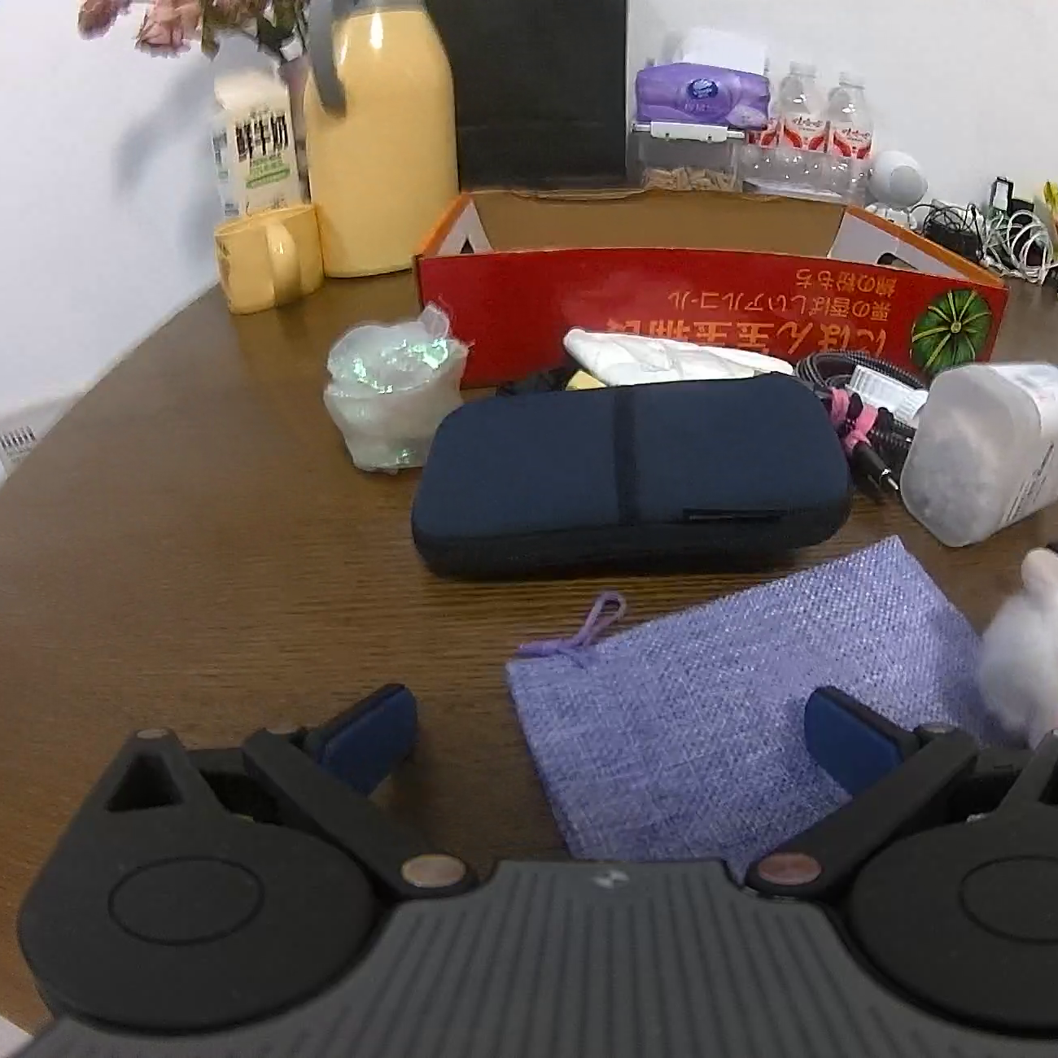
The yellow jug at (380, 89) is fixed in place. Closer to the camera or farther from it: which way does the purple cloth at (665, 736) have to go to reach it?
Farther
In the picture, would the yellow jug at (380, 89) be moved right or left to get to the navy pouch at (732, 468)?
Right
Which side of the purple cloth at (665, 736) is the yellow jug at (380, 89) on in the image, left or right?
Left
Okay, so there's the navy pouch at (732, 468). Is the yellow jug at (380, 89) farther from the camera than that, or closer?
Farther
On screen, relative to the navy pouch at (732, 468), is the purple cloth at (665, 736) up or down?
Down
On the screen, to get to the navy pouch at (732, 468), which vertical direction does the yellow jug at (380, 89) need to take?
Down
